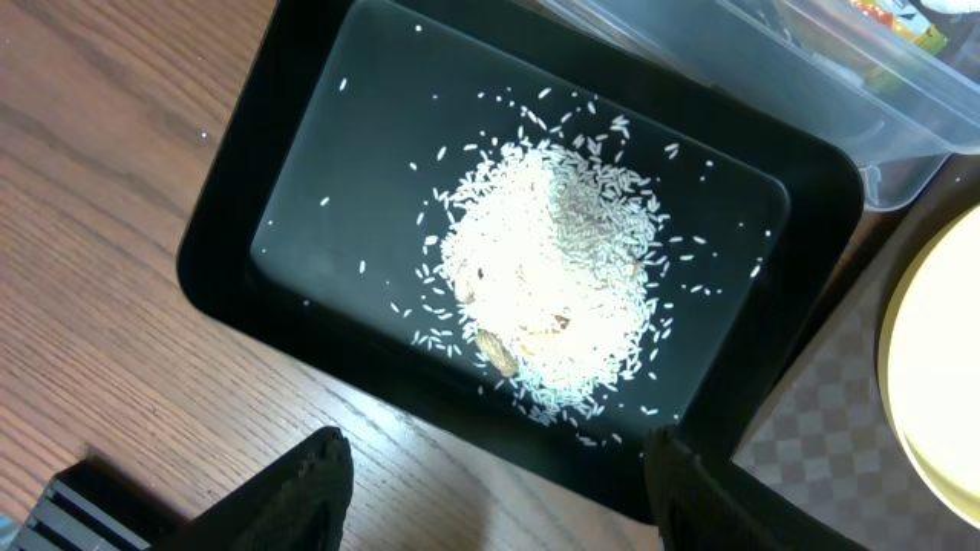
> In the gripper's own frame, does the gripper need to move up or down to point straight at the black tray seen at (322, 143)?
up
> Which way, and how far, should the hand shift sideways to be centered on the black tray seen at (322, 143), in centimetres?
9.0 left
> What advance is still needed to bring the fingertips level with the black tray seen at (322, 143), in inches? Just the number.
7.7
